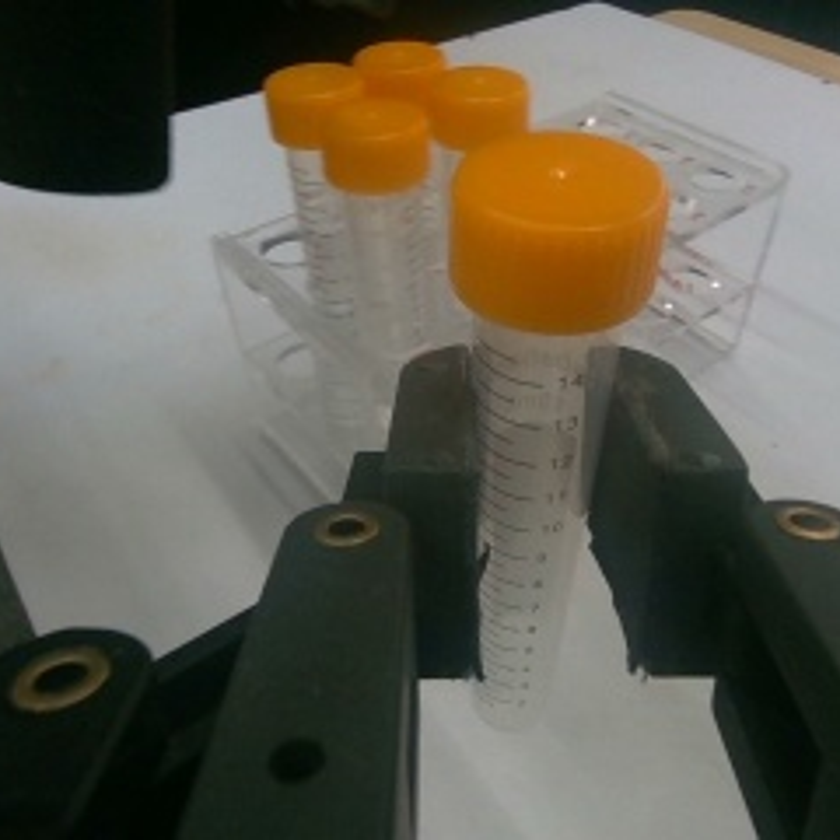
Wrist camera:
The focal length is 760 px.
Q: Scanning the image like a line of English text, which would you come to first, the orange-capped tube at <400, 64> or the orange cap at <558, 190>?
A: the orange-capped tube
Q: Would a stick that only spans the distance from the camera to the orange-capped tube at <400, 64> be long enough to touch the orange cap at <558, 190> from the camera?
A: yes
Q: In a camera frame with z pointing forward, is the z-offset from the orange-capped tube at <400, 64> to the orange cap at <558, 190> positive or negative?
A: negative
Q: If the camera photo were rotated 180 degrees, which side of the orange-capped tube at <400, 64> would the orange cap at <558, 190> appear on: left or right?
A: left
